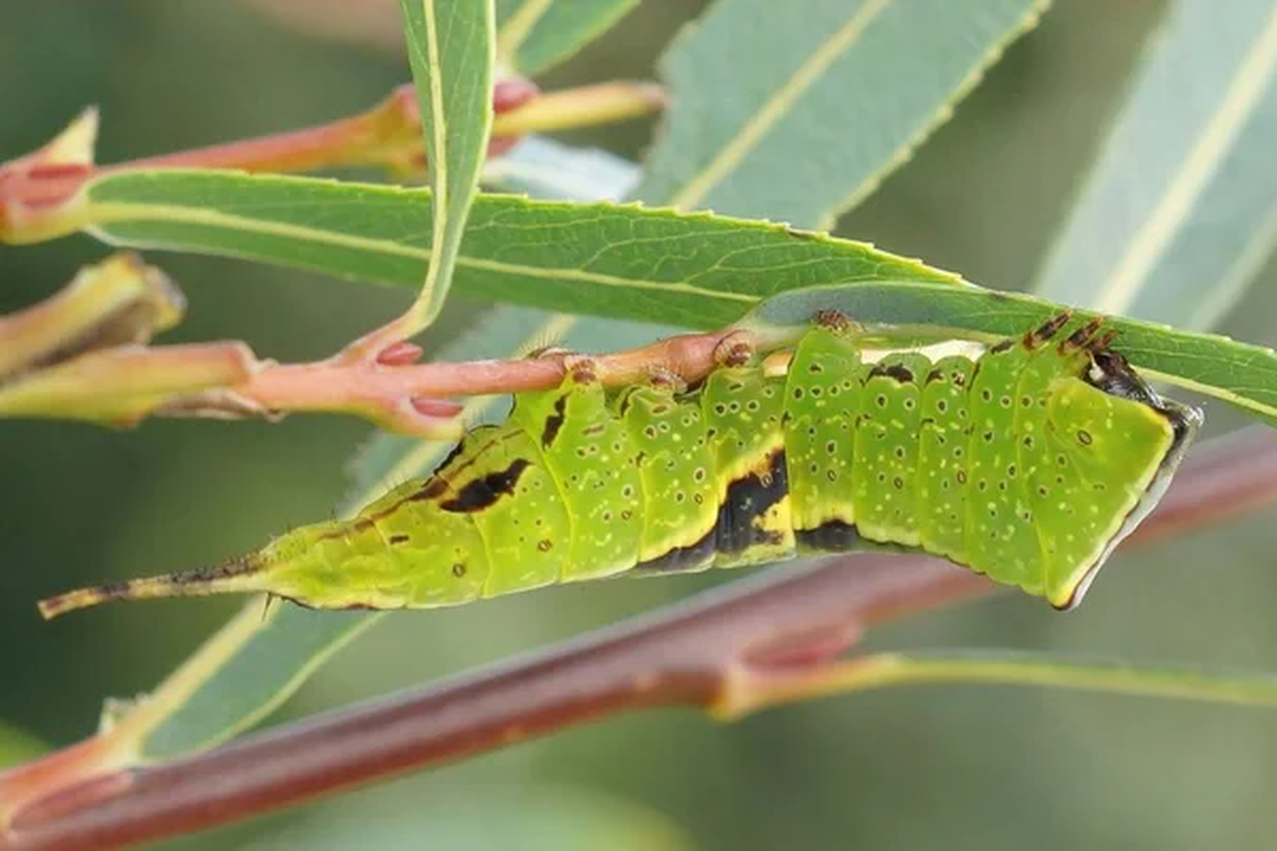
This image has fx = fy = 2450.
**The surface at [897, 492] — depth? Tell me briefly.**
Close to 93 millimeters.

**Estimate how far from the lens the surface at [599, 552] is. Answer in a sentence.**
The depth is 91 millimeters.

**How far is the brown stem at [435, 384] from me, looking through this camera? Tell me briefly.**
81 millimeters.

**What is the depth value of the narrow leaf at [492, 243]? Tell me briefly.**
Maybe 86 millimeters.

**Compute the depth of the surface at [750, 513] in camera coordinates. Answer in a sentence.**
It's 94 millimeters away.

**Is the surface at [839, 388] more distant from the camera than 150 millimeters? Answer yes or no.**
No

